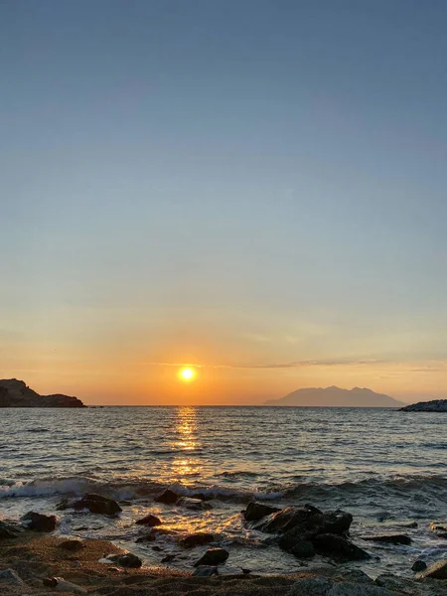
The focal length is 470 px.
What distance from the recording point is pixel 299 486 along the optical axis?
72.3 ft

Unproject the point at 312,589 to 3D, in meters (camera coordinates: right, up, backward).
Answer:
(1.46, -4.79, -7.76)

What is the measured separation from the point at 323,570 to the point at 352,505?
352 inches

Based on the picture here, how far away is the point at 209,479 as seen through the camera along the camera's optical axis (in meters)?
24.6

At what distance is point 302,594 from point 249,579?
2.42 metres

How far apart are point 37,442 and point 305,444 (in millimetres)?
24941

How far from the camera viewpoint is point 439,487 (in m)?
23.1

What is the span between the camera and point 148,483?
22.8 m

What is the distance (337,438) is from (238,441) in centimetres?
1146

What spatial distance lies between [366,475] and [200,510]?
466 inches

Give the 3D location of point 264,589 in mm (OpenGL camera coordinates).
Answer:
(750, -5305, -8586)

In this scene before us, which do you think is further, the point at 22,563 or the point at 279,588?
the point at 22,563

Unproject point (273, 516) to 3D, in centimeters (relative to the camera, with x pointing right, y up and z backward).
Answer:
(168, -728, -1577)

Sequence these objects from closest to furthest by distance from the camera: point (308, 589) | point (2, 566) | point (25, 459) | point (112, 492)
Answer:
point (308, 589)
point (2, 566)
point (112, 492)
point (25, 459)

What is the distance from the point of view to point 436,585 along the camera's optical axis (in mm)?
9953

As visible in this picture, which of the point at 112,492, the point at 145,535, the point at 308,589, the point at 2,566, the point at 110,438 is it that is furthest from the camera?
the point at 110,438

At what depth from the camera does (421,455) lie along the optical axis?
1427 inches

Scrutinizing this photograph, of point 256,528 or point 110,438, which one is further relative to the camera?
point 110,438

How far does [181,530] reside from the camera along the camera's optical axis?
15117 mm

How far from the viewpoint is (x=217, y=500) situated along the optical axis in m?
20.4

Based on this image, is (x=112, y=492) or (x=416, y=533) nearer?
(x=416, y=533)

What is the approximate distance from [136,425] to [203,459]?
158ft

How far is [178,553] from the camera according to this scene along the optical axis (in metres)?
12.6
